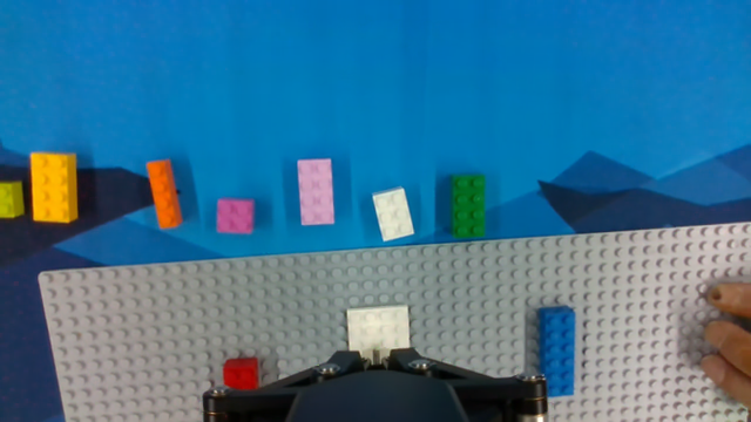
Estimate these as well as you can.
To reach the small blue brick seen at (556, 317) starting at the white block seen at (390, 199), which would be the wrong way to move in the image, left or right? left
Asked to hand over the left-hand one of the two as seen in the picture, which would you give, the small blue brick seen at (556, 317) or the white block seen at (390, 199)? the white block
